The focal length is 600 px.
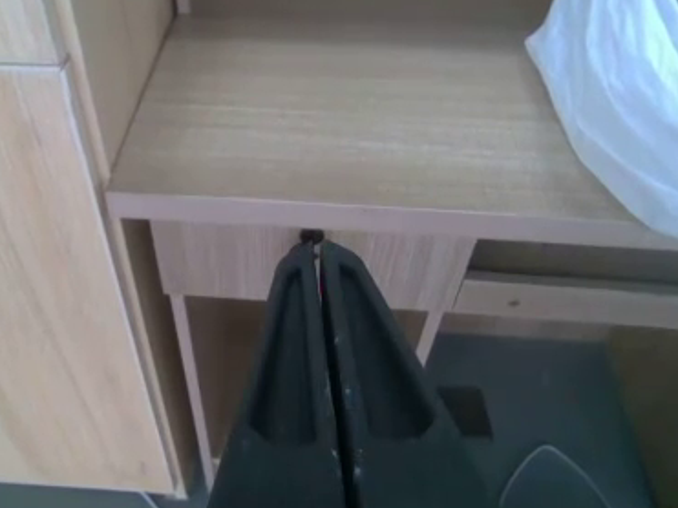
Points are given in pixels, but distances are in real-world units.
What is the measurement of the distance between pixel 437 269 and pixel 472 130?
0.136 meters

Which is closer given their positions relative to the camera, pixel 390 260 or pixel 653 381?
pixel 390 260

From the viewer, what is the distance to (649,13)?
19.80 inches

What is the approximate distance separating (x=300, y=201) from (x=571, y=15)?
32.4 centimetres

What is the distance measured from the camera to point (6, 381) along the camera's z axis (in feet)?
2.179

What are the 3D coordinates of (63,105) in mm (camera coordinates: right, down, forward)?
(-204, -111, 424)

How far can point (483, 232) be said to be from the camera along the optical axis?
0.529 metres

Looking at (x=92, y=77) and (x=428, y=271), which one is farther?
(x=428, y=271)

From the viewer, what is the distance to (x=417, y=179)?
21.17 inches

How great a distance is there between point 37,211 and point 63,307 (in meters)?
0.130

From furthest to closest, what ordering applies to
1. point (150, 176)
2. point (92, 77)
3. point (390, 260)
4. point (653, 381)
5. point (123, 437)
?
point (653, 381) > point (123, 437) > point (390, 260) > point (150, 176) > point (92, 77)

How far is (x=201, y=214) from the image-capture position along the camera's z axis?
50.2 cm

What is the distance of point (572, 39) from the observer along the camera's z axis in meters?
0.585

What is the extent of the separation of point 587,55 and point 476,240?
17.7 centimetres

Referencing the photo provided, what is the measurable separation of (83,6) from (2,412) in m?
0.550

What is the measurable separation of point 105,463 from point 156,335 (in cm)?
30.0

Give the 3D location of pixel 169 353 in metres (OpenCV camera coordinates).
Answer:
(-0.212, 0.126, 0.716)

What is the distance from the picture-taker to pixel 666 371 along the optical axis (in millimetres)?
1093

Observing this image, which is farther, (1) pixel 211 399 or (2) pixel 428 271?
(1) pixel 211 399

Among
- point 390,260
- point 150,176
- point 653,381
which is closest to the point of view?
point 150,176

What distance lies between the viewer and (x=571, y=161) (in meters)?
0.577

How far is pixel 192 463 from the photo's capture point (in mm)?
938

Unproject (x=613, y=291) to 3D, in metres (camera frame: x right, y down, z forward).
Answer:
(0.265, 0.039, 0.619)
